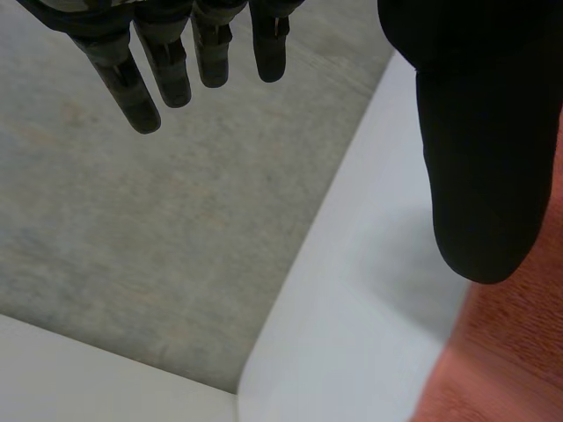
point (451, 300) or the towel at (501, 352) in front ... the towel at (501, 352)
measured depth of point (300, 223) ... 585 mm
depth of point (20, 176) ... 502 mm
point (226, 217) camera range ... 562 mm
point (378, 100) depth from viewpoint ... 545 mm
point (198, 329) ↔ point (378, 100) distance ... 474 mm
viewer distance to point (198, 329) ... 573 mm
